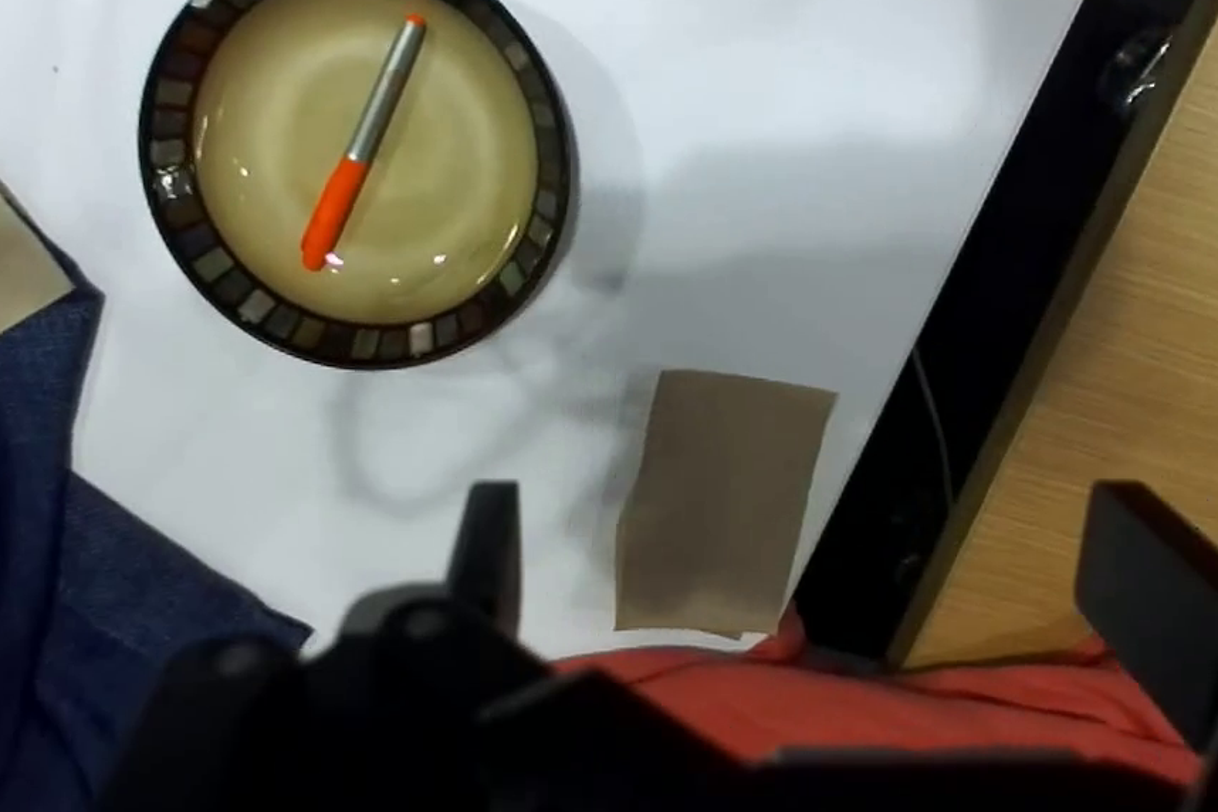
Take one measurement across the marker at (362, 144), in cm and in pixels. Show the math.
Real size ≈ 13.7 cm
Edge pixels: (306, 267), (420, 17)
Size in pixels = √((420 - 306)² + (267 - 17)²) = 275 px
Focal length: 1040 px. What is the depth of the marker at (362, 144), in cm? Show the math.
Distance = focal length × real size / size in pixels = 1040 × 13.7 / 275 = 51.8 cm
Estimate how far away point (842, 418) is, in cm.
60.6
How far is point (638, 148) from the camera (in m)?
0.54
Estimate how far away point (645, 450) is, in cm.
60.9
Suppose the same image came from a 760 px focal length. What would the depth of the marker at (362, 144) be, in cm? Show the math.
Distance = focal length × real size / size in pixels = 760 × 13.7 / 275 = 37.9 cm
